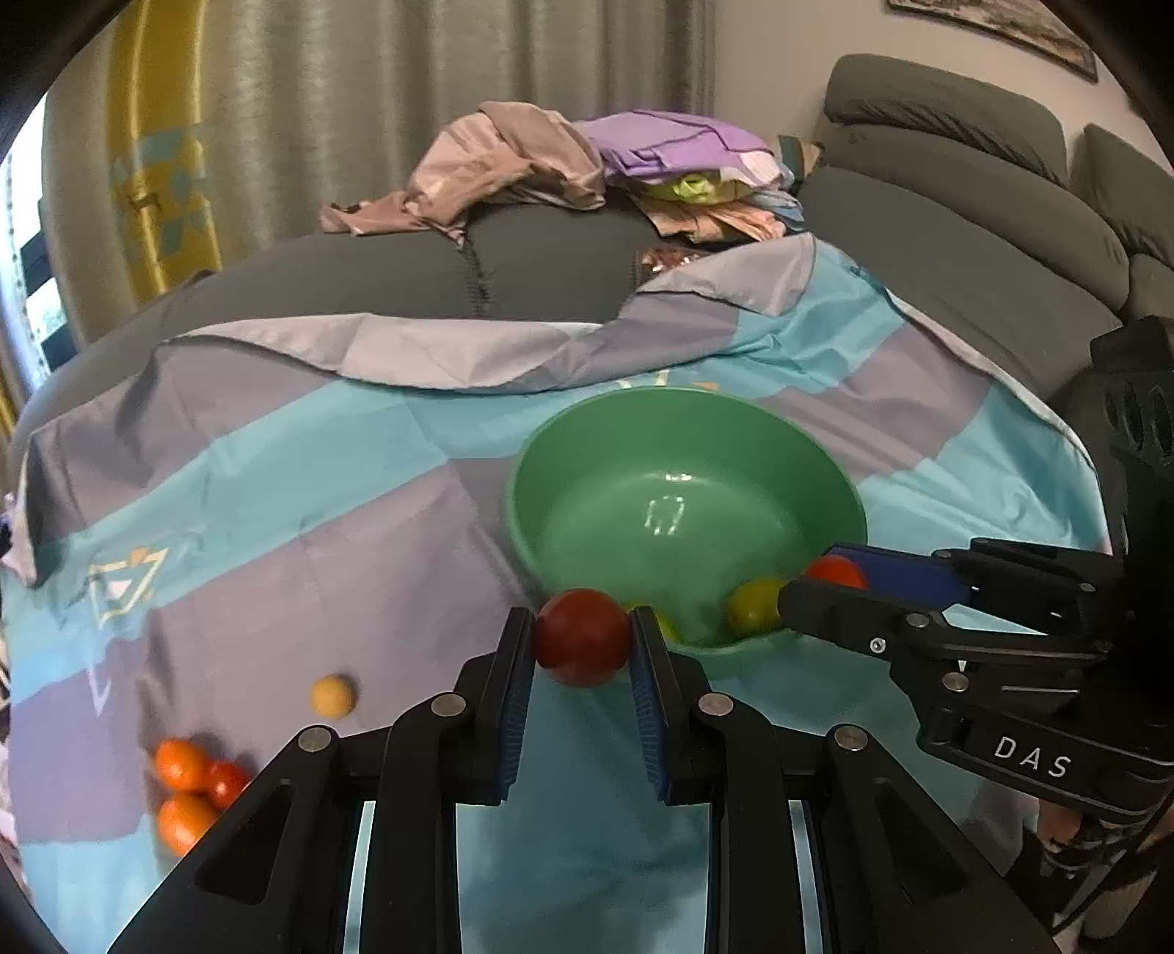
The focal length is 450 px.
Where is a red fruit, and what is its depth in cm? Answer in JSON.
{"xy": [580, 637], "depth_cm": 10.7}
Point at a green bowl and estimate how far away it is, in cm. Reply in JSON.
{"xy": [662, 498], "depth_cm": 33.0}
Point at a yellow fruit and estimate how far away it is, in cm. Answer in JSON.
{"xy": [332, 697], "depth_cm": 20.8}
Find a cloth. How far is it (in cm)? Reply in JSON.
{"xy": [507, 150], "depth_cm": 42.8}
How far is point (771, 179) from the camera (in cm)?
48.9
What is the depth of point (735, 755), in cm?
6.3
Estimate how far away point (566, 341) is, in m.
0.48
